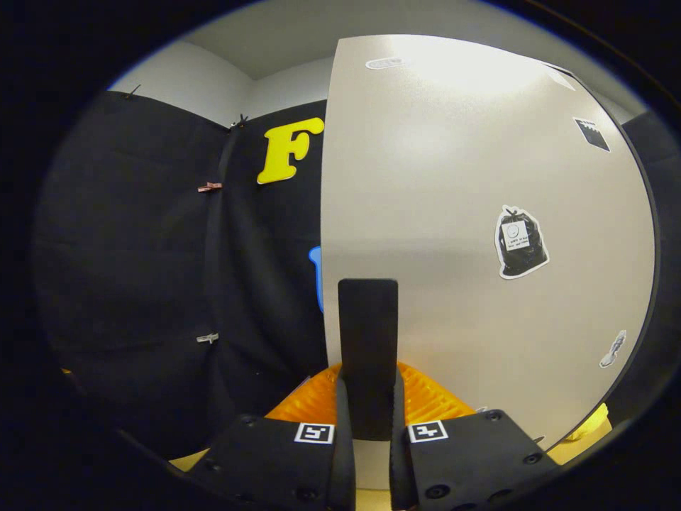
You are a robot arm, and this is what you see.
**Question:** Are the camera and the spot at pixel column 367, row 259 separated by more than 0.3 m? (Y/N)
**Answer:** N

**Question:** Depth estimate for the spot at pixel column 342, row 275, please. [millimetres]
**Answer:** 149 mm

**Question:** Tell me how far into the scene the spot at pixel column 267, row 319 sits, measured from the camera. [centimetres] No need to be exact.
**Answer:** 55 cm

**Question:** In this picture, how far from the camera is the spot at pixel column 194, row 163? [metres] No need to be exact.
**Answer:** 0.51 m

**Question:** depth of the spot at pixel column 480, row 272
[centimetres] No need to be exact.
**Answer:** 13 cm

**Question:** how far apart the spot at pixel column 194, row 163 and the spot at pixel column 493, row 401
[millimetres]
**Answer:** 819 mm

